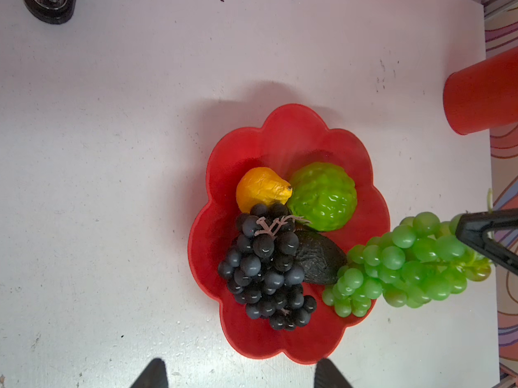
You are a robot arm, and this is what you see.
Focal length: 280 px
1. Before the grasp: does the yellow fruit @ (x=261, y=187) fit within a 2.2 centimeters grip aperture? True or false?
False.
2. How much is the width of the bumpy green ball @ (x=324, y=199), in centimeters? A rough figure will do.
7 centimeters.
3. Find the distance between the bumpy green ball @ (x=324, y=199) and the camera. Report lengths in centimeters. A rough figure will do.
28 centimeters.
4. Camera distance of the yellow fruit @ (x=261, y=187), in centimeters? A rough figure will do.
27 centimeters.
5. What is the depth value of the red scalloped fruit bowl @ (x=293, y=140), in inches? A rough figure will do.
12 inches.
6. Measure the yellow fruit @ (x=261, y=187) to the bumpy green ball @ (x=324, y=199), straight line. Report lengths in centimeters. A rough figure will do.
7 centimeters.
